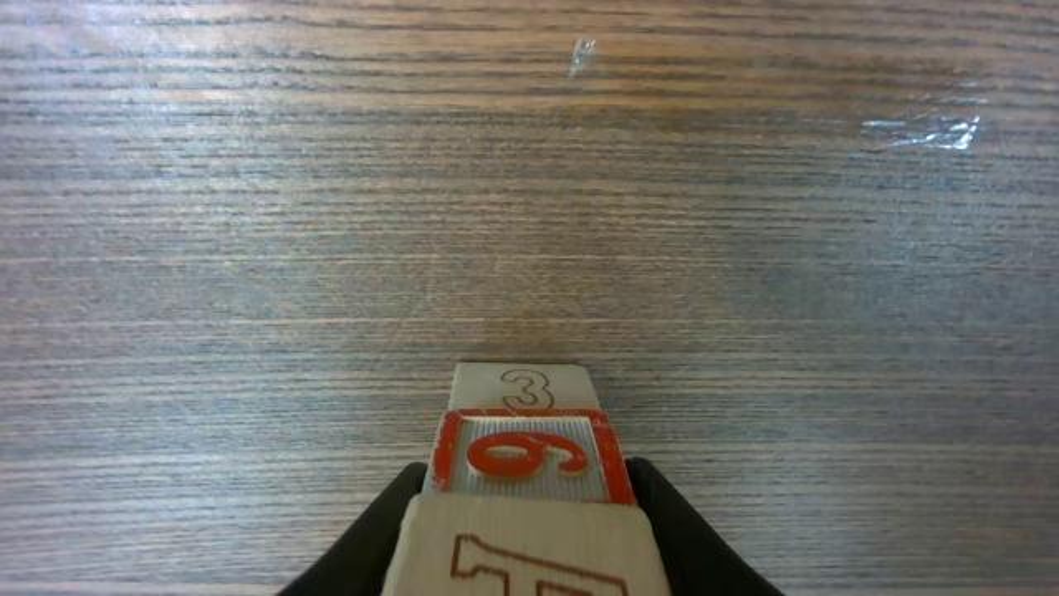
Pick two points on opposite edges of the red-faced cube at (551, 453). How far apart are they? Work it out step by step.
Physical size ~ 2.9 cm
Opposite edges: (435, 447), (621, 458)
Apparent size = sqrt((621 - 435)**2 + (458 - 447)**2) = 186 px
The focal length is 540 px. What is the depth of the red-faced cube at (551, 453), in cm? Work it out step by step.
Depth = focal length * physical size / apparent size = 540 * 2.9 / 186 = 8.4 cm
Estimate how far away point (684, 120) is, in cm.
11.3
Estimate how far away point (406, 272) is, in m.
0.120
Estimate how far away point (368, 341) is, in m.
0.124
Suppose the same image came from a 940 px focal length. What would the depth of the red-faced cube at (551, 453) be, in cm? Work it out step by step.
Depth = focal length * physical size / apparent size = 940 * 2.9 / 186 = 14.7 cm
